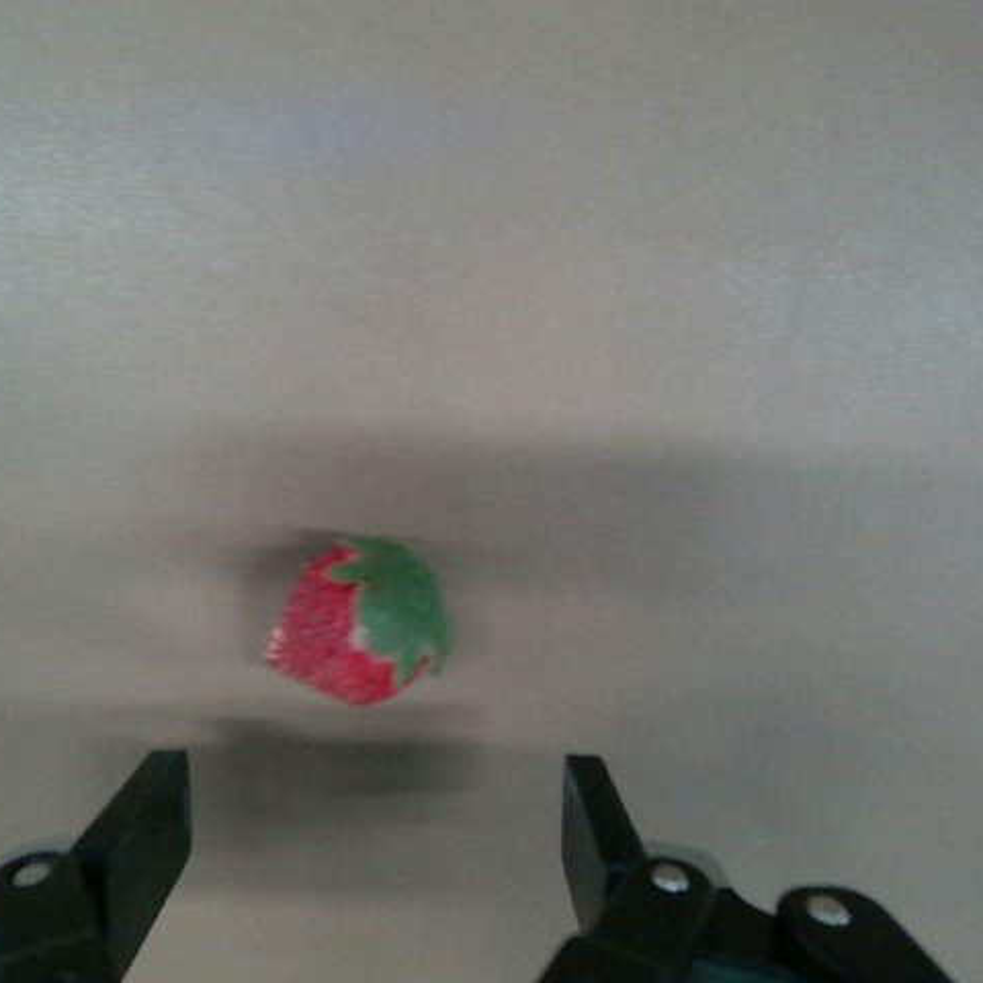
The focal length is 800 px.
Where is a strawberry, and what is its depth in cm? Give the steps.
Pixel: (363, 625)
Edges: (293, 586), (443, 658)
Size in the image = √((443 - 293)² + (658 - 586)²) = 166 px
Physical size ≈ 3.2 cm
Distance = focal length · physical size / size in the image = 800 · 3.2 / 166 = 15.4 cm
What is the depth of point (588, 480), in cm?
16.7
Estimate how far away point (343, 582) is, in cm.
14.7
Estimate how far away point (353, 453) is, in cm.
16.1
